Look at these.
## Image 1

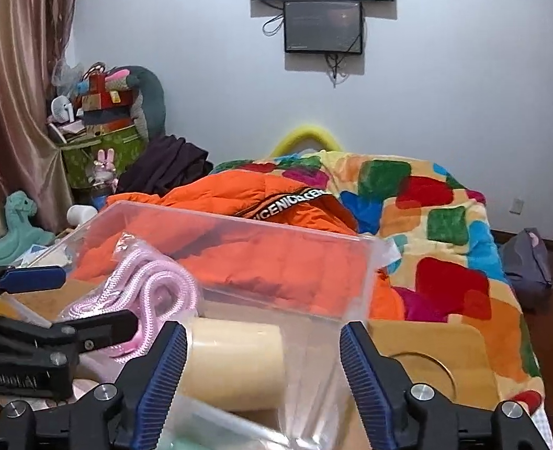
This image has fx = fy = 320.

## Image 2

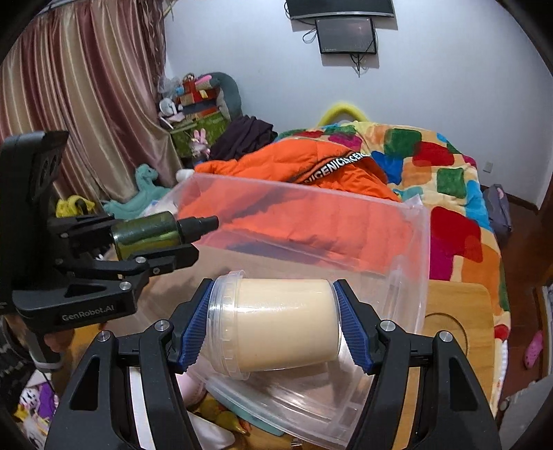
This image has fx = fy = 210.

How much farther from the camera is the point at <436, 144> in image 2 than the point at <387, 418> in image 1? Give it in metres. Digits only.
0.48
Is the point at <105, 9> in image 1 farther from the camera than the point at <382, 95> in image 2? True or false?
True
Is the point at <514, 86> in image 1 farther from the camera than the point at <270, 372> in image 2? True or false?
True
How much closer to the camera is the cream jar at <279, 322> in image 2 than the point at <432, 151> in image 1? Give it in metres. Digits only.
1.49
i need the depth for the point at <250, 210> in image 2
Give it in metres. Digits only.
0.23
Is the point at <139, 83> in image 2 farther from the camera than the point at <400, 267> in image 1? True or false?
True
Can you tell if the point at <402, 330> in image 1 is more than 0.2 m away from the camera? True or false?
True
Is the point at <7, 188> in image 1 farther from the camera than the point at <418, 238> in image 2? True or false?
True
